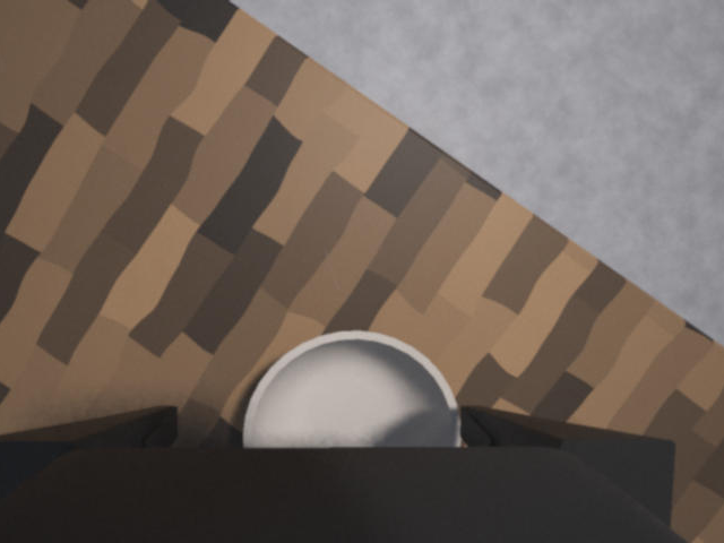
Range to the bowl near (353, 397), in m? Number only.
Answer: 0.157
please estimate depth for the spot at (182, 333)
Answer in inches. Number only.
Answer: 5.9
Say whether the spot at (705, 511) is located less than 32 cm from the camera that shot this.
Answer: Yes.
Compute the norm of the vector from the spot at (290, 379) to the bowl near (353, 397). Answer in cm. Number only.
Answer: 2.9
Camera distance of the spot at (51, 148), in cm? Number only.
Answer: 13.6
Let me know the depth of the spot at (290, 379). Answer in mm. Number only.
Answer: 146
